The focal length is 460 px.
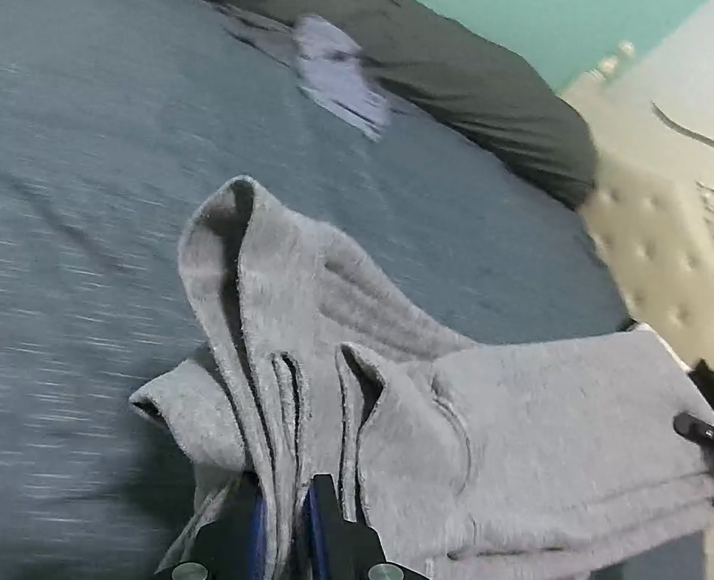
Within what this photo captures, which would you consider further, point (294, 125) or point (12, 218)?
point (294, 125)

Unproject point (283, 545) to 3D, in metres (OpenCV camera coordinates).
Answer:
(-0.017, 0.063, 0.100)

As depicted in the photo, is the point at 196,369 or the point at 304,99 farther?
the point at 304,99

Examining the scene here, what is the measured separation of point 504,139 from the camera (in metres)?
0.99

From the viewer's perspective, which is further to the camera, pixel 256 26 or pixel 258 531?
pixel 256 26

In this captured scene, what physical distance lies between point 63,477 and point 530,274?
2.476 feet

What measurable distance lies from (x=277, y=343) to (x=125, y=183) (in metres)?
0.25

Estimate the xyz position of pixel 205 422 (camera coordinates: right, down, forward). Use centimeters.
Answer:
(-3.8, 3.3, 10.9)

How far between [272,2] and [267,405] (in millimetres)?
739

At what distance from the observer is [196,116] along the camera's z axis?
41.0cm

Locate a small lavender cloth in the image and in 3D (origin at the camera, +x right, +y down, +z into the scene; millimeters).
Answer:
(342, 76), at (-10, -352, 695)

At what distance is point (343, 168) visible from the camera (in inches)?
21.22

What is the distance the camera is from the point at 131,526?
0.18 metres

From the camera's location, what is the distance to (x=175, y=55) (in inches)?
17.97

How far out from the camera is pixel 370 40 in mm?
766

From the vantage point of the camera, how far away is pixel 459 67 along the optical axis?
87.7 cm

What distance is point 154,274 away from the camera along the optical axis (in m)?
0.28

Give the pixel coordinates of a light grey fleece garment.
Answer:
(431, 423)

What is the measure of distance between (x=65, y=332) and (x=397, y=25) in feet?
2.75
